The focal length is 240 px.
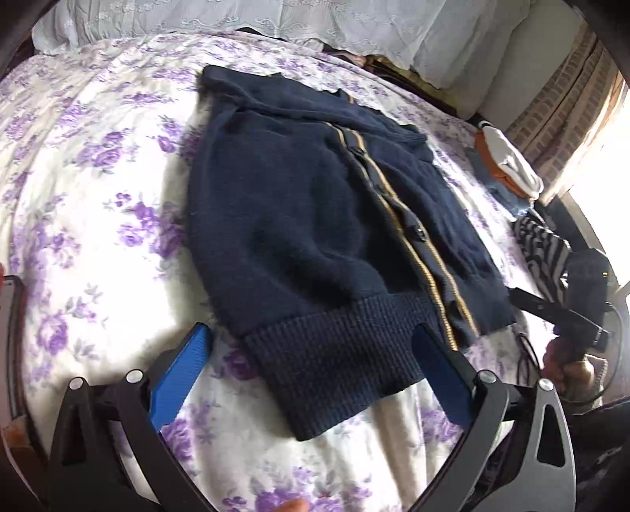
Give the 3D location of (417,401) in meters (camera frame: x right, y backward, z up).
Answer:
(0.057, -0.105, -0.077)

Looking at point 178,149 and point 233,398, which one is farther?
point 178,149

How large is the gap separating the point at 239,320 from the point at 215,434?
5.4cm

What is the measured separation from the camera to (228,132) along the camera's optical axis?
173 millimetres

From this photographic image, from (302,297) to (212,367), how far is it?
0.06 m

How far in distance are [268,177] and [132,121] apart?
13.6cm

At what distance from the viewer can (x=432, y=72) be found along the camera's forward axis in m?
0.60

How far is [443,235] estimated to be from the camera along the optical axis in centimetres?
19.3

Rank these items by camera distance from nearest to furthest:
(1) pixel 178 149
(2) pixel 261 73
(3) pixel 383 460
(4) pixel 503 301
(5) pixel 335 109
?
(3) pixel 383 460
(1) pixel 178 149
(4) pixel 503 301
(5) pixel 335 109
(2) pixel 261 73

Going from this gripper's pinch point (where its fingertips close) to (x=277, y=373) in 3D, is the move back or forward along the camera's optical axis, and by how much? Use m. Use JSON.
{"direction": "back", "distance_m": 0.034}

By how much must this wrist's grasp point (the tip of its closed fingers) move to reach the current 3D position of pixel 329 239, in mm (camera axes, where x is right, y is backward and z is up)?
(11, -17, 47)

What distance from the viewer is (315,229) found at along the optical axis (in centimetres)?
14.9

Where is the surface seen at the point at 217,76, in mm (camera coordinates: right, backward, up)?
(-121, -227, 234)

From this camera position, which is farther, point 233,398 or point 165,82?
point 165,82

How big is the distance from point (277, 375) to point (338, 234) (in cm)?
9.3

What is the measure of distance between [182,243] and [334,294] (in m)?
0.09

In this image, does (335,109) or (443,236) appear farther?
(335,109)

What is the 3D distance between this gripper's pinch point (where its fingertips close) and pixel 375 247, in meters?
0.07

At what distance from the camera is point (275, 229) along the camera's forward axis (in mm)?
132

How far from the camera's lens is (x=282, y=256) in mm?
125

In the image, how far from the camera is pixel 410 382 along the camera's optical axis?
0.10 meters

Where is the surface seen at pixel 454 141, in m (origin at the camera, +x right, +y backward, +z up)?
(0.438, -0.584, 0.360)

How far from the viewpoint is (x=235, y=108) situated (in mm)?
196

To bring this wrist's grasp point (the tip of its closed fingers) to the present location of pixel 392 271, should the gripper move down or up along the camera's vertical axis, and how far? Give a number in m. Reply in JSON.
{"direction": "up", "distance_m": 0.027}

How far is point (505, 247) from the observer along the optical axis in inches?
11.87

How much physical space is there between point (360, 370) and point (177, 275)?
10.0 centimetres

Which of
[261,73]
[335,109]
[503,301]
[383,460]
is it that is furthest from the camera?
[261,73]
